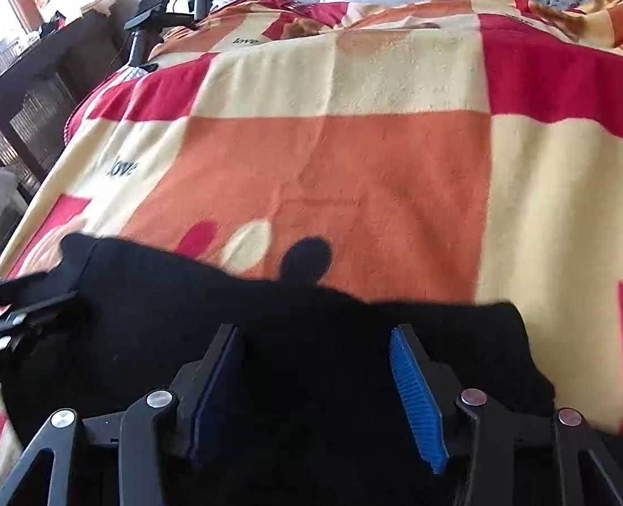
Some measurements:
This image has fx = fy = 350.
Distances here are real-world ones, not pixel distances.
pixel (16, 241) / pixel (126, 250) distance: 26.8 cm
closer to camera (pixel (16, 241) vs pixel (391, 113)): Pixel (391, 113)
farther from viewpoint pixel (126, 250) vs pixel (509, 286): Pixel (126, 250)
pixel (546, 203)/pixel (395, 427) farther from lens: Pixel (546, 203)
